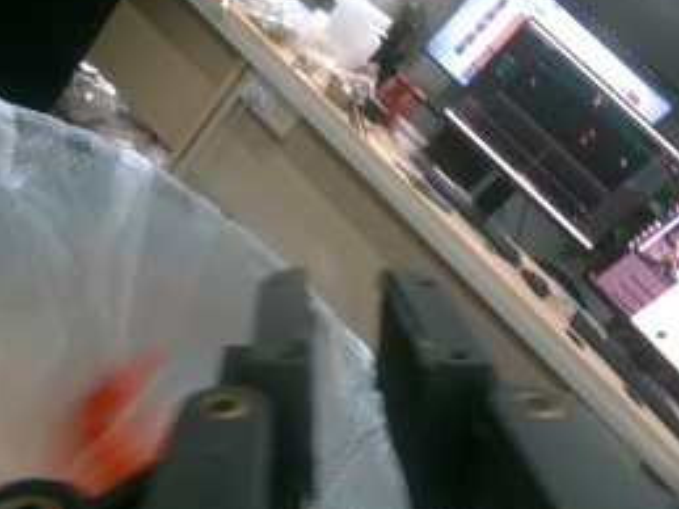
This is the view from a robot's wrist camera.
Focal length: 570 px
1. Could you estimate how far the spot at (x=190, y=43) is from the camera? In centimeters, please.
around 137 centimeters
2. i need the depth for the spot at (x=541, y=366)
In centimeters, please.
around 138 centimeters
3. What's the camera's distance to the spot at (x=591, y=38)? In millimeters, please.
around 3656 millimeters
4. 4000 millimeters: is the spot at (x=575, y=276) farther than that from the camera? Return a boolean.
false
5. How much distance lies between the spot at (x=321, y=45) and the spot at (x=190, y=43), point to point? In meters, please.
around 0.36 meters
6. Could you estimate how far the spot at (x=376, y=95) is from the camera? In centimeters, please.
around 161 centimeters
